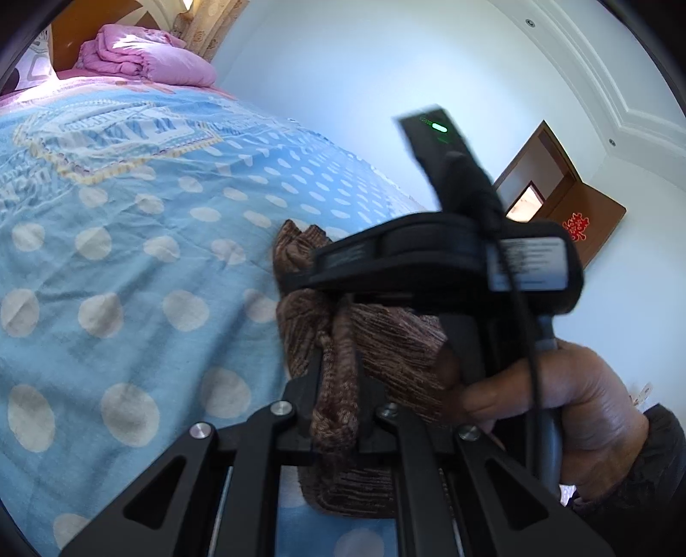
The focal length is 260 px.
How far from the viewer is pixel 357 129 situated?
68.82 inches

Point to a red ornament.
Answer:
[575, 226]

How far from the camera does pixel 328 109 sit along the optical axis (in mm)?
1654

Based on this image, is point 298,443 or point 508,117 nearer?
point 298,443

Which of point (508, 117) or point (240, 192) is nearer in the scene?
point (240, 192)

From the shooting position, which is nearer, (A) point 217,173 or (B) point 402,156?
(A) point 217,173

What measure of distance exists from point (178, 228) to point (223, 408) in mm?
141

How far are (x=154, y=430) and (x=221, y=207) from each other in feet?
0.68

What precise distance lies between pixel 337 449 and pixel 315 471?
0.04 meters

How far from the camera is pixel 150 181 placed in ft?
0.60

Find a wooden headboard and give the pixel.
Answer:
(81,25)

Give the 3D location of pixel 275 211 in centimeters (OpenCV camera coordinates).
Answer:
(-6.7, -9.1, 28.3)

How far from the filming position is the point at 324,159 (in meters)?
0.65

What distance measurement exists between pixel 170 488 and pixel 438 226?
0.11 m

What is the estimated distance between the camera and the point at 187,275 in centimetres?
15.1

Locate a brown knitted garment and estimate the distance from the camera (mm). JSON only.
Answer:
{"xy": [386, 347], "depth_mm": 188}

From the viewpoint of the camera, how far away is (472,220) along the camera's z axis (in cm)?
7.1

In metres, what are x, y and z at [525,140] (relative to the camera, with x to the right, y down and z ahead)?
(1.739, -1.378, 1.609)

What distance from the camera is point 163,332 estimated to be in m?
0.12

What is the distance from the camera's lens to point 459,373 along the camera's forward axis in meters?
0.10

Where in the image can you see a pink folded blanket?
(145, 56)
